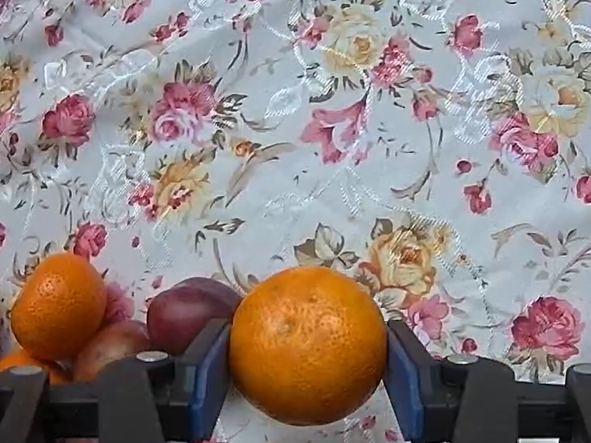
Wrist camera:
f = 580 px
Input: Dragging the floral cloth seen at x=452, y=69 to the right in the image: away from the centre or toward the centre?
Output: away from the centre
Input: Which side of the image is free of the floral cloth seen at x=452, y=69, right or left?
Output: left
